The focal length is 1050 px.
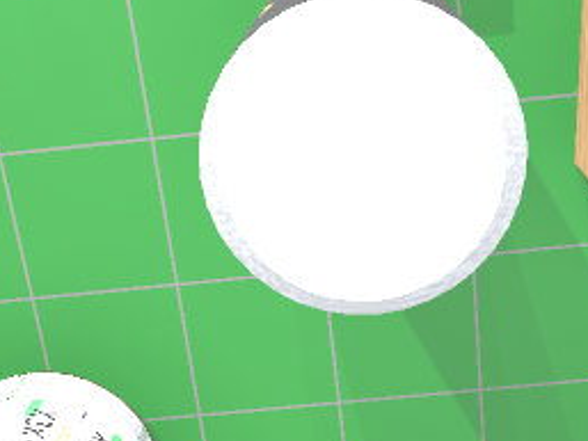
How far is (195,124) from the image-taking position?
0.30 m

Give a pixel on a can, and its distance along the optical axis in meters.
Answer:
(362,140), 0.166 meters

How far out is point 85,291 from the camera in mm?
319

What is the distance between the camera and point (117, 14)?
296 mm

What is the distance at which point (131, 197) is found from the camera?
0.31m
